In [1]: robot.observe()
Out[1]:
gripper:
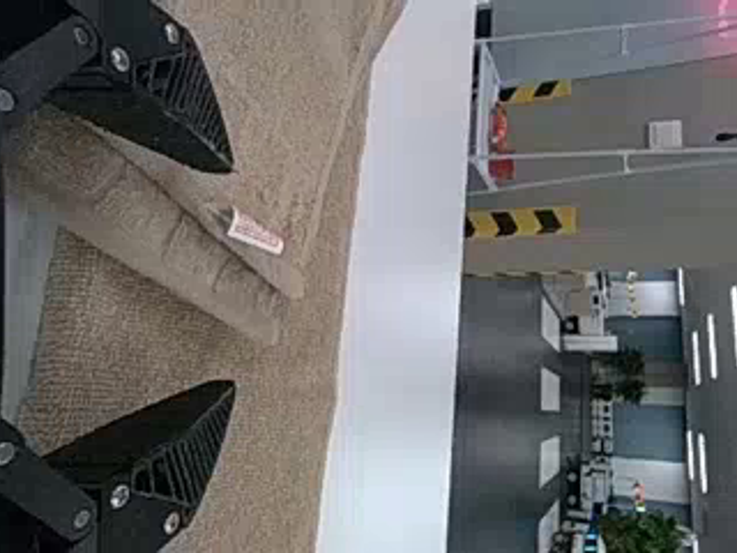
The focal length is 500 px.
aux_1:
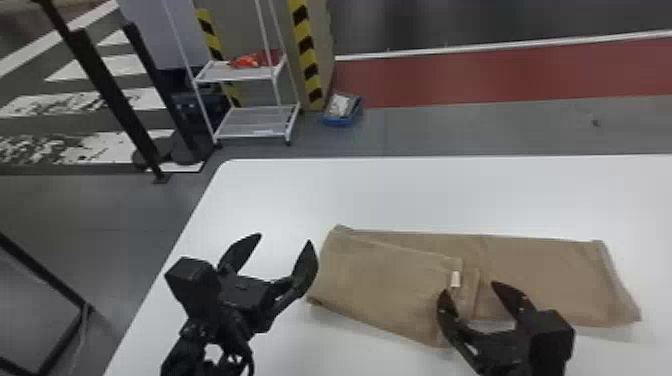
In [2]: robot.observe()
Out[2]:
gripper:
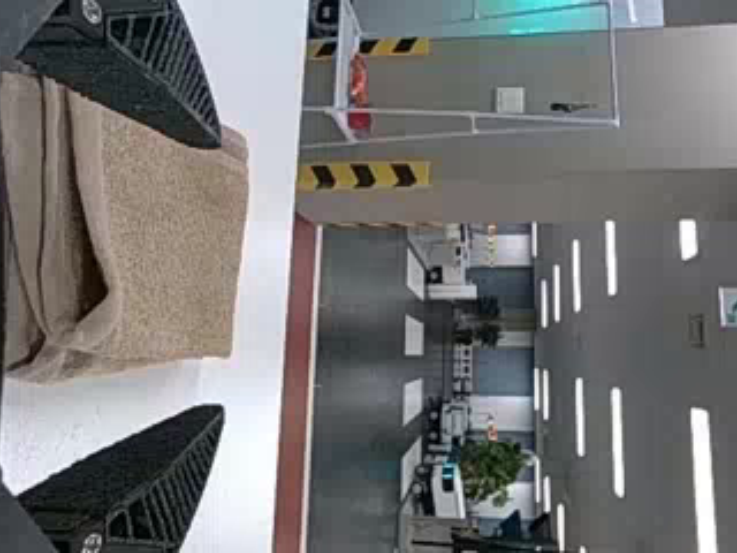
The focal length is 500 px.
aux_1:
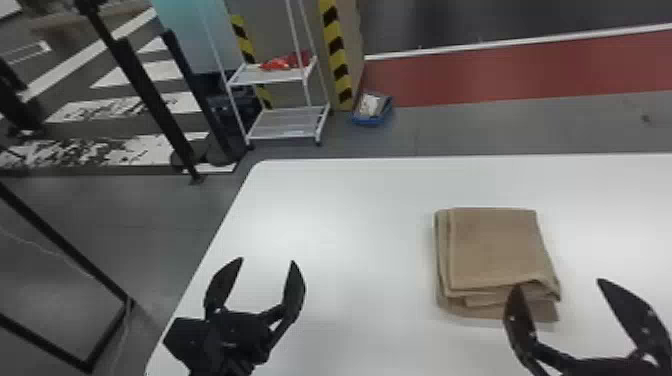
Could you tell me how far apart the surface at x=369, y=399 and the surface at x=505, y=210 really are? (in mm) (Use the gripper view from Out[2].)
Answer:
2723 mm
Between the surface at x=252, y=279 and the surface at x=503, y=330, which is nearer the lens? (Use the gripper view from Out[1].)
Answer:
the surface at x=252, y=279
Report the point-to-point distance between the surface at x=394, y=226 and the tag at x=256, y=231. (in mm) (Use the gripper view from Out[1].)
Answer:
193 mm
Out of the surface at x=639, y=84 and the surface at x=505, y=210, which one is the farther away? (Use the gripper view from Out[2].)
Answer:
the surface at x=505, y=210
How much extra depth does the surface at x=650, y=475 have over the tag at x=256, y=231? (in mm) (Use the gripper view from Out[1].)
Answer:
10933 mm
